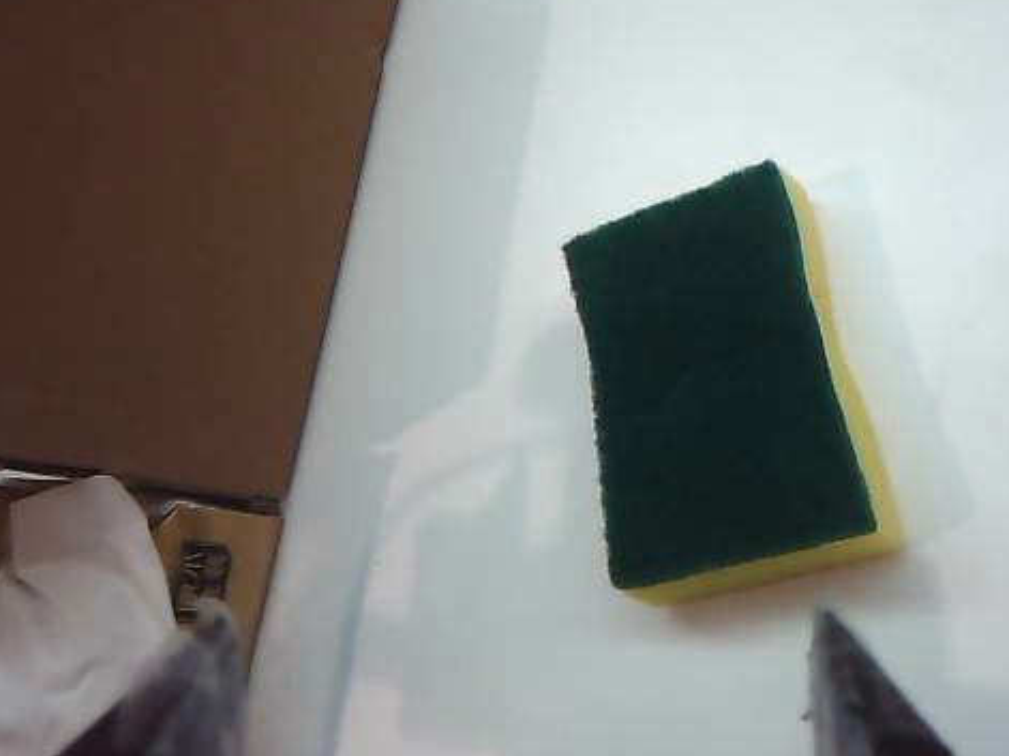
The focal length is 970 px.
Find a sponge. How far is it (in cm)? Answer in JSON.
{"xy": [744, 478], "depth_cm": 24.1}
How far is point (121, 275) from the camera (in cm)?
29.7
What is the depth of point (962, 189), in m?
0.270
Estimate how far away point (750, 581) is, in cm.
25.1
